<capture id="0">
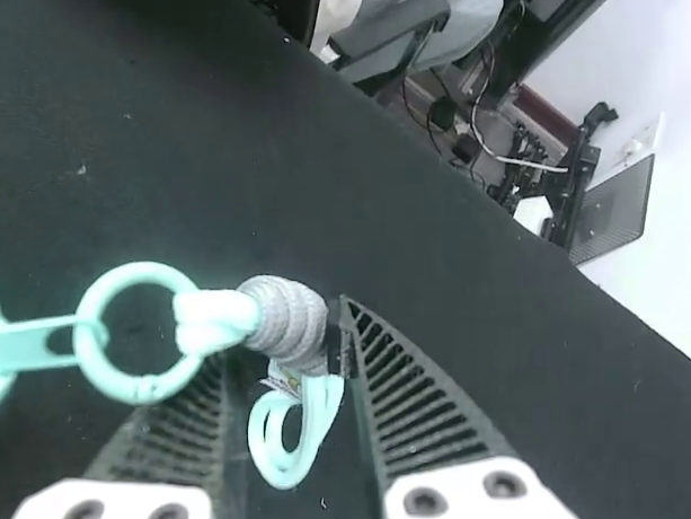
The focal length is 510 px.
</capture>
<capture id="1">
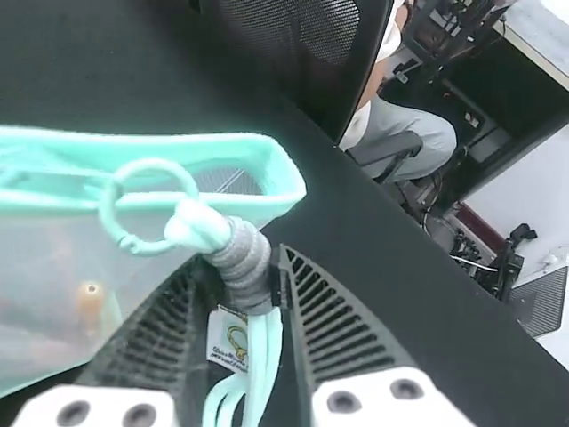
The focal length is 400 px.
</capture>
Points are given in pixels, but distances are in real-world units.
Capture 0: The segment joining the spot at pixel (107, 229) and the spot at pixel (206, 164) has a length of 0.068 m.
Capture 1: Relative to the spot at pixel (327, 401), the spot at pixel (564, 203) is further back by 1.209 m.
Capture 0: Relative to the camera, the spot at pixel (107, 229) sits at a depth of 0.267 m.
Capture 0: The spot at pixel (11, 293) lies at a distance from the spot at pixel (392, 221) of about 0.217 m.
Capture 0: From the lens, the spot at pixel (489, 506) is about 0.073 m away.
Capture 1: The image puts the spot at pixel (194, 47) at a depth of 0.488 m.
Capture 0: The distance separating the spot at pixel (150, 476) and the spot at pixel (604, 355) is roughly 0.370 m.
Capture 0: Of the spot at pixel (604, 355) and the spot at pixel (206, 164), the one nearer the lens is the spot at pixel (206, 164).
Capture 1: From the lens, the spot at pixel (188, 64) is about 0.467 m away.
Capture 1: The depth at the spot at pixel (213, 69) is 0.481 m.
